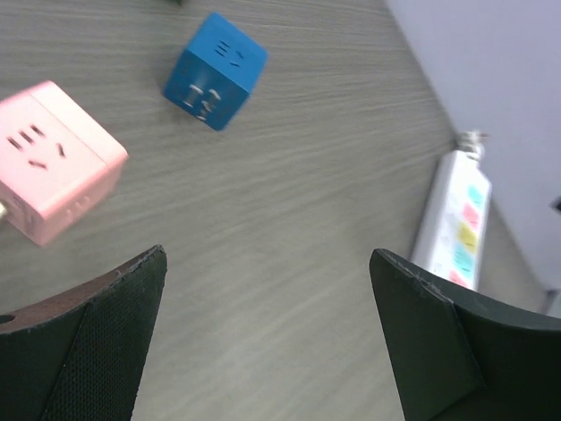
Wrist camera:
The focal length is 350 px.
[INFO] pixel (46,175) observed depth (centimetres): 17.5
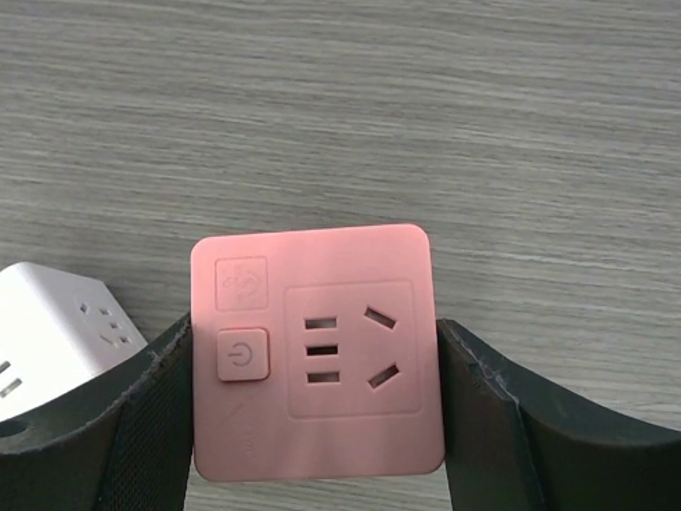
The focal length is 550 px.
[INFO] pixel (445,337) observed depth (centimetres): 13.6
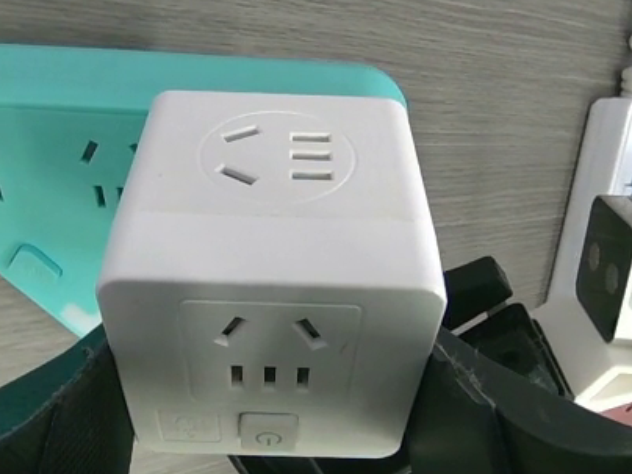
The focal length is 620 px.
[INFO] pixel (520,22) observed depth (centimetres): 35.8
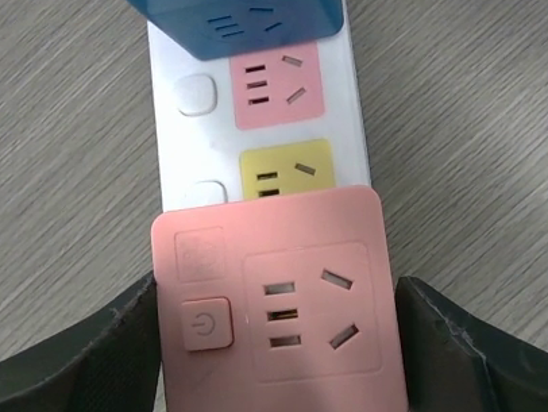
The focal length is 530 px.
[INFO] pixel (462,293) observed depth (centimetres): 20.3
